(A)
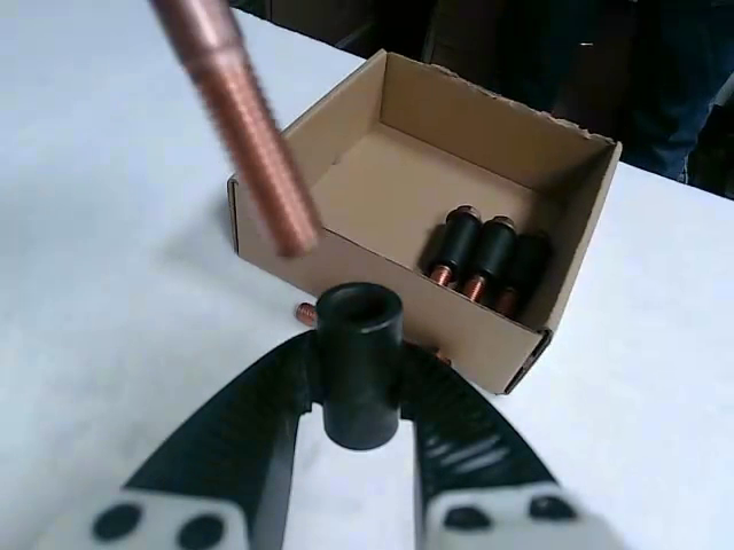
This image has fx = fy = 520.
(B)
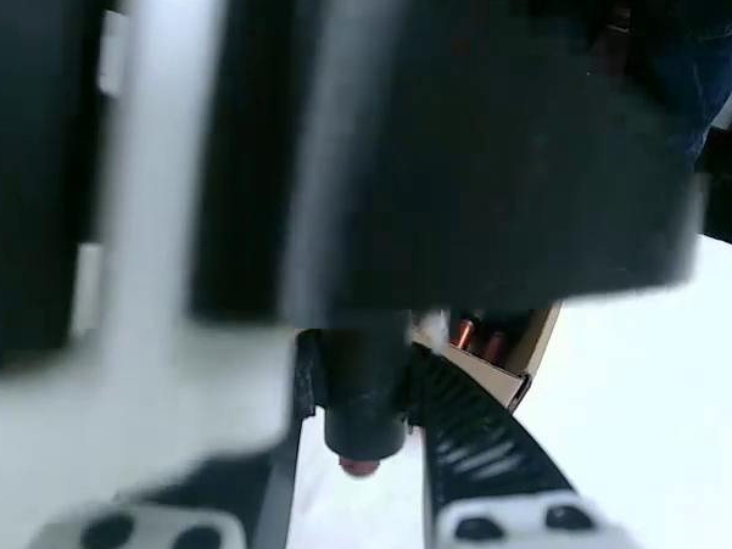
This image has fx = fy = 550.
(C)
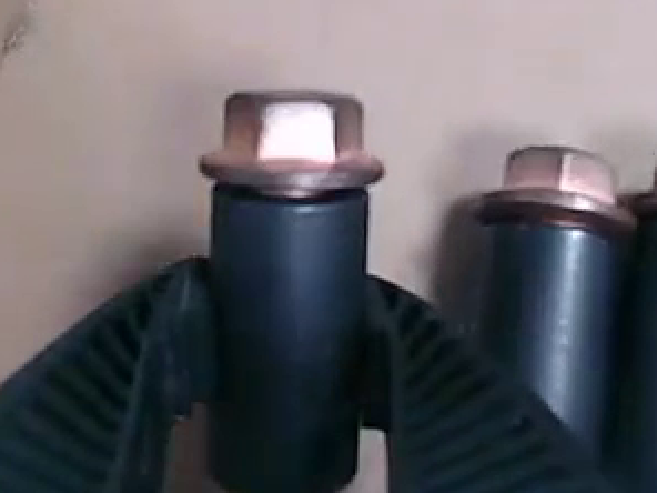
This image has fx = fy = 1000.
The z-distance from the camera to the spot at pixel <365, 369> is 4.9in.
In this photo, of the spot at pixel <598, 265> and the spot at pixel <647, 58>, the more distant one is the spot at pixel <647, 58>.
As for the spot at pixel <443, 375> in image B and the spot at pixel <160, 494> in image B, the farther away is the spot at pixel <443, 375> in image B.
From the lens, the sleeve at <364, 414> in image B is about 4.8in away.
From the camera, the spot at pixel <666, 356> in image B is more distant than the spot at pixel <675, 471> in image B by 1.8in.
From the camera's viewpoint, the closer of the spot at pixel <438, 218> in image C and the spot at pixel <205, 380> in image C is the spot at pixel <205, 380> in image C.
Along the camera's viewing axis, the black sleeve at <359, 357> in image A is 4.5in out.
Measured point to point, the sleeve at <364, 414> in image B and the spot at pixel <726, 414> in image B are 9.9in apart.
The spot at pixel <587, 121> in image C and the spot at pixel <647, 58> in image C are 0.6in apart.
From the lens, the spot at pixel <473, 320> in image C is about 5.7in away.
